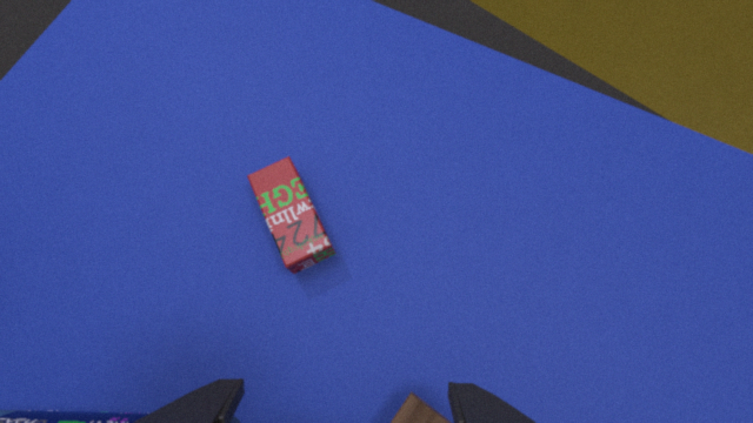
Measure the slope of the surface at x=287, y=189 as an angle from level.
0 degrees
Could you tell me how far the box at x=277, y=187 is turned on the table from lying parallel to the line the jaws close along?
63 degrees
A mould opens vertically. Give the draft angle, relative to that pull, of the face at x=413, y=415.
90 degrees
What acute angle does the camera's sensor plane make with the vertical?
71 degrees
